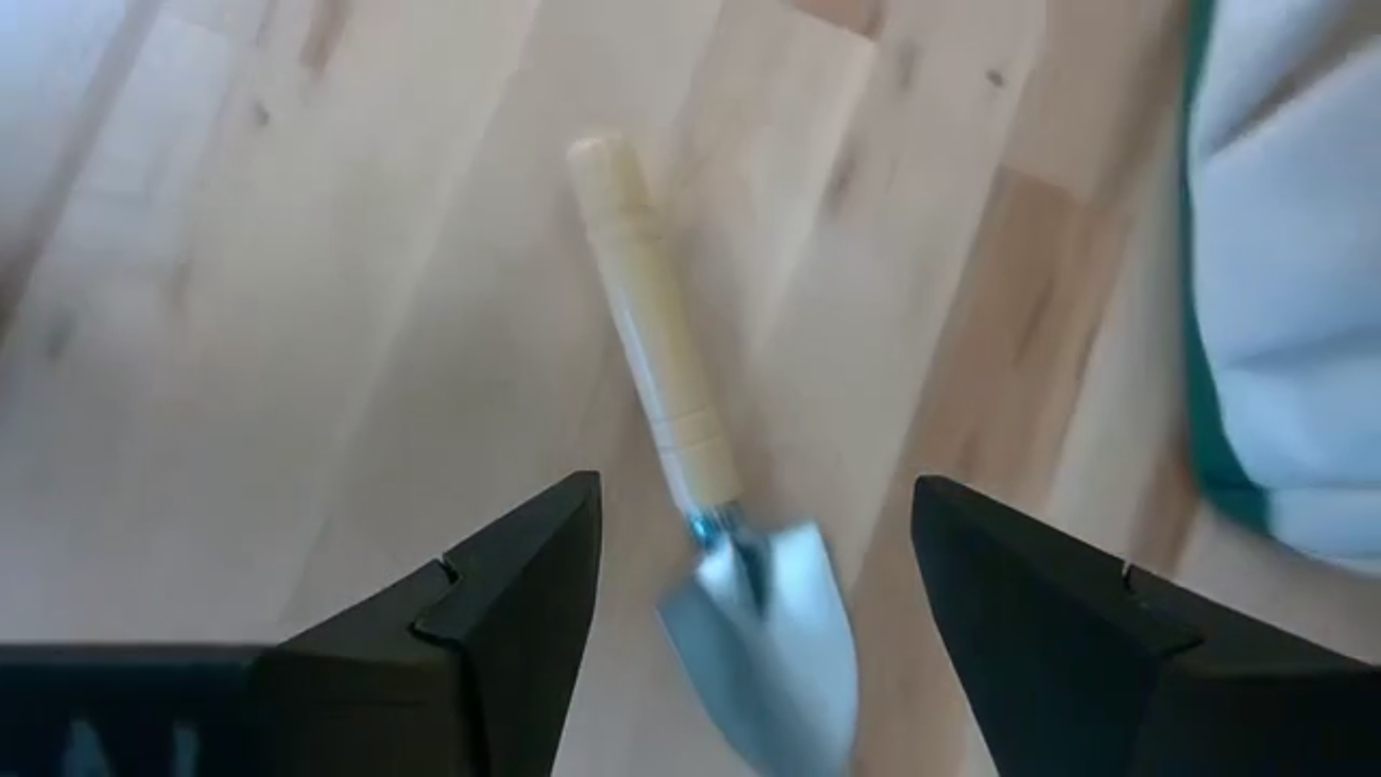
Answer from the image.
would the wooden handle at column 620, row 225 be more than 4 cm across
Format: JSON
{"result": false}
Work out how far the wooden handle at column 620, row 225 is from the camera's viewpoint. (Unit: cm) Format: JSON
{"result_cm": 16}
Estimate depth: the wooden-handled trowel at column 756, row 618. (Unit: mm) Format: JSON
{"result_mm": 178}
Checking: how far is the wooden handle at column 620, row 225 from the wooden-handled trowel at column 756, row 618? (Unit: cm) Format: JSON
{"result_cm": 10}
